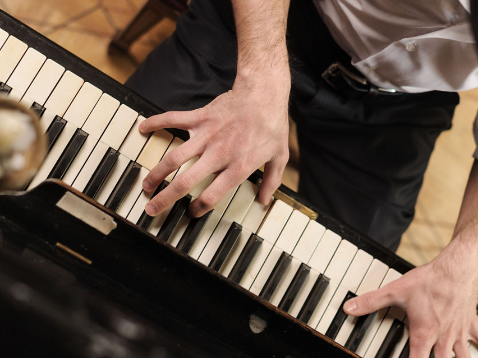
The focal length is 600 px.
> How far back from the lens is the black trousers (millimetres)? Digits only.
954
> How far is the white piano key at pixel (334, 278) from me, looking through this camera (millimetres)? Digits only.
747
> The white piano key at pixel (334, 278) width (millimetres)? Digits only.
21
